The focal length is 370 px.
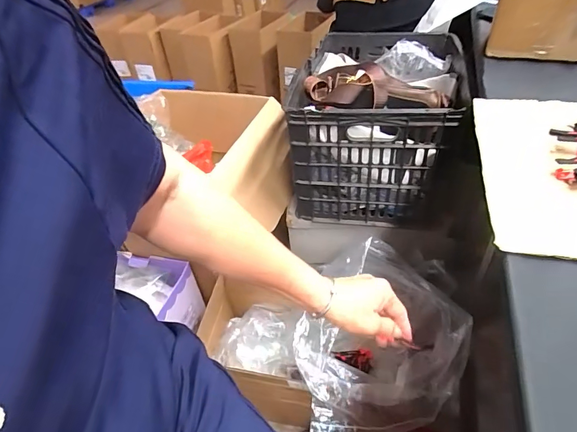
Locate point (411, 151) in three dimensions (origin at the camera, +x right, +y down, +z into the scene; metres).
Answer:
(0.235, -0.123, 0.705)

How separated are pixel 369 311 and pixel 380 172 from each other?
1.316 feet

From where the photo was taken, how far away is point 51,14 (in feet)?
0.518

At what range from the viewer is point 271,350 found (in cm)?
88.7

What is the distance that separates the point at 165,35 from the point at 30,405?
2.023m

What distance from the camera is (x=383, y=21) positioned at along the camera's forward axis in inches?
53.87

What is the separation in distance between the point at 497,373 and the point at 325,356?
410 mm

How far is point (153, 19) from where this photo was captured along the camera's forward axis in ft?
6.472

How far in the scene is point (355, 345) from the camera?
82.9 centimetres

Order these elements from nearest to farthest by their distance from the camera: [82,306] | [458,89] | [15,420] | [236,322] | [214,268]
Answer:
[15,420] < [82,306] < [214,268] < [458,89] < [236,322]

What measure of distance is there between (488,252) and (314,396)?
46.7cm

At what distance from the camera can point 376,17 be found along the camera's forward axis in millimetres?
1375

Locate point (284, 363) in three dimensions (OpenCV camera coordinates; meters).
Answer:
(-0.009, 0.345, 0.867)

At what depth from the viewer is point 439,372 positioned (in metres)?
0.625

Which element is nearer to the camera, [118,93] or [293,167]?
[118,93]

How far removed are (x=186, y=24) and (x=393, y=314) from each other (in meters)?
2.044

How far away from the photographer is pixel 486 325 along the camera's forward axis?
80.2cm

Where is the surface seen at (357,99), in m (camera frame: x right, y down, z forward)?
(0.138, -0.231, 0.738)

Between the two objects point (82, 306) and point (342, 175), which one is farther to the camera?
point (342, 175)

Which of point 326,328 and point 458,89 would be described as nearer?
point 326,328

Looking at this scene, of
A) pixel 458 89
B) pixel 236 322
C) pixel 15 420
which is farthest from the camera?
pixel 236 322

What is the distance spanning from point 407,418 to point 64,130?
2.107 feet

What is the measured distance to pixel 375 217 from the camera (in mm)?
836
